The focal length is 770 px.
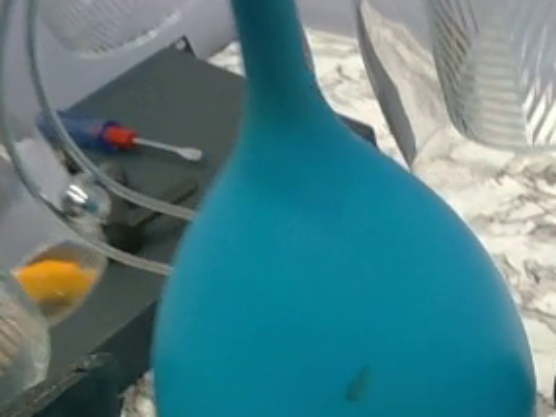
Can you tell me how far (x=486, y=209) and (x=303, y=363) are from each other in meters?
0.412

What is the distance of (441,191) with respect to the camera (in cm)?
53.6

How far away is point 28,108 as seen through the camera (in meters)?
0.754

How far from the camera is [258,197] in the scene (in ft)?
0.397

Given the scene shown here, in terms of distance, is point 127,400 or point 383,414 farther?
point 127,400

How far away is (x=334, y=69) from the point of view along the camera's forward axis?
0.713 metres

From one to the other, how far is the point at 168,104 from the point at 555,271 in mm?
354

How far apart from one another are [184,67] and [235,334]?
1.965 feet

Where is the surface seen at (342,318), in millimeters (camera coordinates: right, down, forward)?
(10, 17, 117)

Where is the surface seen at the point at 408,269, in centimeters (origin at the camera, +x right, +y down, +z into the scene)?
(2.1, 1.0, 12.0)

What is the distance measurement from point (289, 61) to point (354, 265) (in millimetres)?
32

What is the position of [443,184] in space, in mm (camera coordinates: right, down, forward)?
(119, -17, 542)

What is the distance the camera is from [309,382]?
4.69 inches

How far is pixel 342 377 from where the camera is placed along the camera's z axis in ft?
0.387

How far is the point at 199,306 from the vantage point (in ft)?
0.422

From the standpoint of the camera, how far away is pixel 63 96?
776mm

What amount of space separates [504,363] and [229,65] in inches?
26.77

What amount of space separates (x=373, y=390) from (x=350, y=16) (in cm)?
66.9

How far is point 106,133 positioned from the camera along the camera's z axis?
0.619 metres
